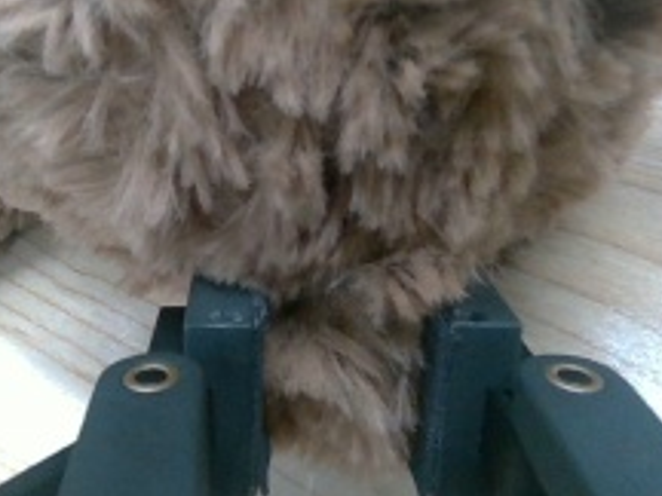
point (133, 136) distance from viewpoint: 7.3 centimeters.
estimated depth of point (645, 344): 12.0 centimeters.
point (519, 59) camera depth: 6.9 centimeters.
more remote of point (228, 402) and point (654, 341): Point (654, 341).
